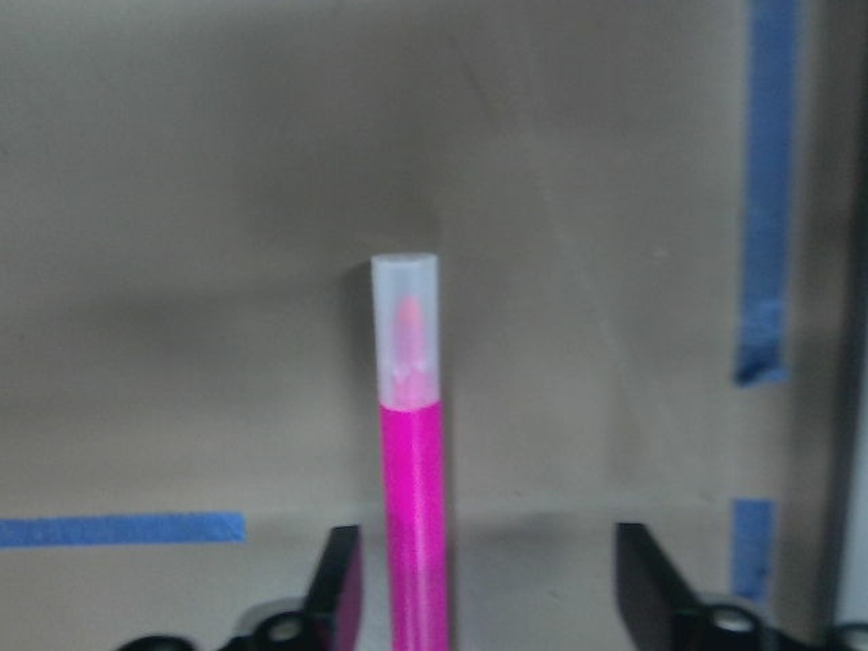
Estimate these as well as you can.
1. Would moving the gripper 0.4 in in its pointing direction leave it still before the pen at (415, 517)?
A: No
B: Yes
B
2. Is my end effector aligned on the pen at (415, 517) inside 1.6 in?
A: No
B: Yes
B
